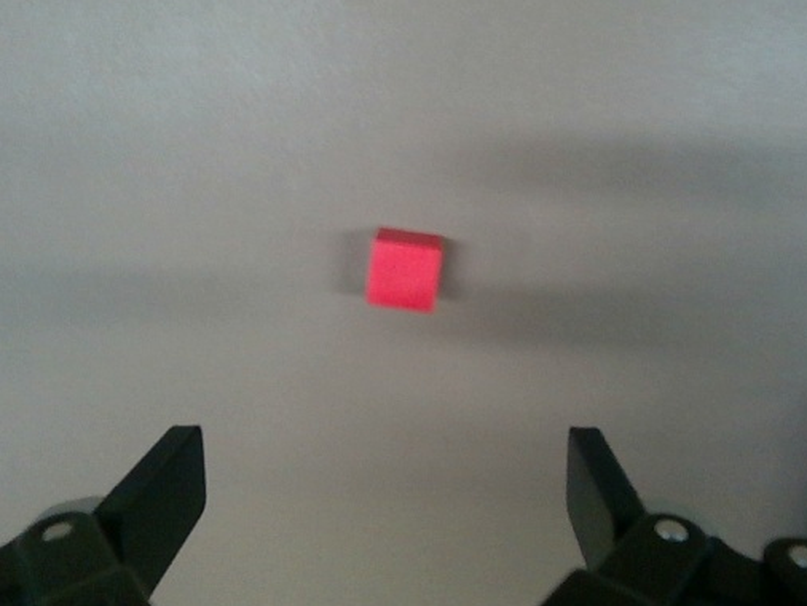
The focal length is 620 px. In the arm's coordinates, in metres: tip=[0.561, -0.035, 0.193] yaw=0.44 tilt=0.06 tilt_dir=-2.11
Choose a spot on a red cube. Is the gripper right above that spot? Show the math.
Red cube: at (404, 270)
Where the gripper would land: (422, 309)
Offset right in the picture ≈ -0.006 m
Offset up in the picture ≈ 0.026 m
Picture right, in the arm's axes = (cos(yaw), sin(yaw)) = (cos(0.44), sin(0.44)) = (0.905, 0.426)
Picture up, in the arm's axes = (-sin(yaw), cos(yaw)) = (-0.426, 0.905)
Move = offset right × picture right + offset up × picture up = -0.006 × (0.905, 0.426) + 0.026 × (-0.426, 0.905) = (-0.017, 0.021) m
New position = tip + move = (0.561, -0.035) + (-0.017, 0.021) = (0.544, -0.014) m
Distance to move = √((-0.017)² + 0.021²) = 0.027 m
Lined up (within 0.02 m)? 0.027 ≥ 0.02, so no
